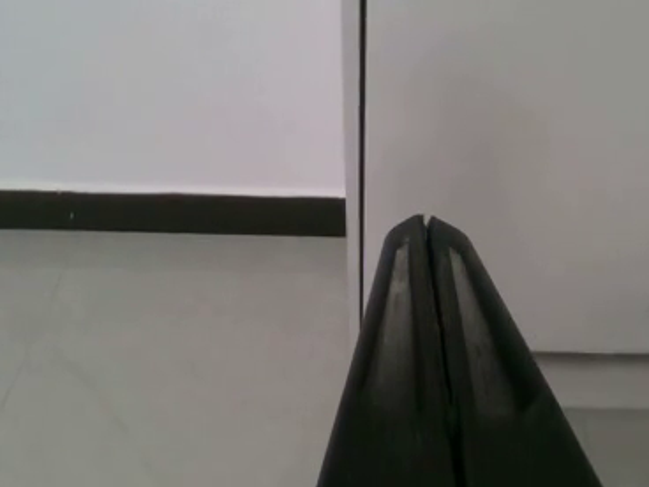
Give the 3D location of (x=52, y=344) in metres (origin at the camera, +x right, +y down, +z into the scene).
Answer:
(-0.274, 0.103, 0.600)

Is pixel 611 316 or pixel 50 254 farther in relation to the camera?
pixel 50 254

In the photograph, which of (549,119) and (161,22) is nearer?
(549,119)

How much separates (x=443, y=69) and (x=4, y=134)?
0.499 m

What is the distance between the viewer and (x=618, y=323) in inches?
15.87

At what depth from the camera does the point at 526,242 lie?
34.6 centimetres

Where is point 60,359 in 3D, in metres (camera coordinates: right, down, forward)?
(-0.261, 0.115, 0.591)

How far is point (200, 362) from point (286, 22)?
1.080ft

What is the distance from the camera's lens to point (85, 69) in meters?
0.540

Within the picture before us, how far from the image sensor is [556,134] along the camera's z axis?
0.286 m

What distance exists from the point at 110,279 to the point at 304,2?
1.178 ft

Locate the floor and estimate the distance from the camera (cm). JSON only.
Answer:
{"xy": [82, 397], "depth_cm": 56.6}

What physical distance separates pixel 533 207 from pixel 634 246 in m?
0.078

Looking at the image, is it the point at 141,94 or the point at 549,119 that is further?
the point at 141,94

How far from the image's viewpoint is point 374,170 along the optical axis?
31.1 centimetres

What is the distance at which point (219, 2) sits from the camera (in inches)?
19.02

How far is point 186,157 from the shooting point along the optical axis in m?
0.602

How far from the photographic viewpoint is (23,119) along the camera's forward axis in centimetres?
58.5
